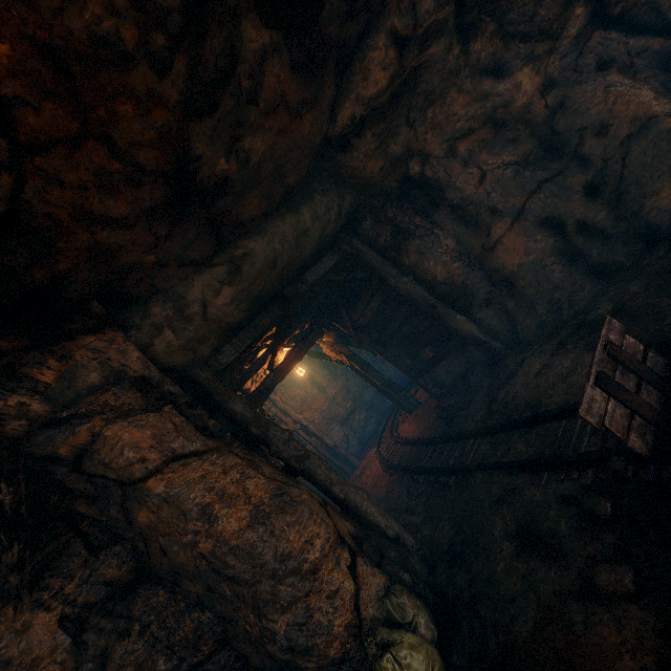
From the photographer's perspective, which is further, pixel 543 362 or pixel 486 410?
pixel 486 410

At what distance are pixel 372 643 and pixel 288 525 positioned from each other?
1297mm

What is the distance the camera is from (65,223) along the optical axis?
8.82 ft

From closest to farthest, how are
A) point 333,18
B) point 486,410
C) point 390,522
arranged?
point 333,18 < point 390,522 < point 486,410

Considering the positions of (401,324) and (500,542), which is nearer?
(500,542)

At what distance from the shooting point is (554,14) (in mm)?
5176

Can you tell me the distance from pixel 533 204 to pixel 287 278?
15.3 feet

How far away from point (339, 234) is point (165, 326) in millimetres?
4097

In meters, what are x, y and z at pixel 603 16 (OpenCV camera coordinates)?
(4.32, -5.15, 5.41)

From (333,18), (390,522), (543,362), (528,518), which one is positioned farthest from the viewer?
(543,362)

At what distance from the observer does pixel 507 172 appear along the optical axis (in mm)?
6293

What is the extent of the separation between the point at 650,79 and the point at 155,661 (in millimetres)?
10384

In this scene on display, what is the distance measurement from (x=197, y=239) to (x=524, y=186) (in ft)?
18.9

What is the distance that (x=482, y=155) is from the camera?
6496 millimetres

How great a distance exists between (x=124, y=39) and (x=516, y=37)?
611cm

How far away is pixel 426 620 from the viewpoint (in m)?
3.54

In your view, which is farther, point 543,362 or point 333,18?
point 543,362

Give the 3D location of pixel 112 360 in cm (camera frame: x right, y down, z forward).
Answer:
(-272, 30, 409)

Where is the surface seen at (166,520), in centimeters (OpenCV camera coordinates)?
(-185, 202, 366)

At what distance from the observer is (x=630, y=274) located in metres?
4.89

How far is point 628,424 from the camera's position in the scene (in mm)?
2619

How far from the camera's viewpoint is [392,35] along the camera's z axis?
4809mm

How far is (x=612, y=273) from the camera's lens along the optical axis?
17.6ft
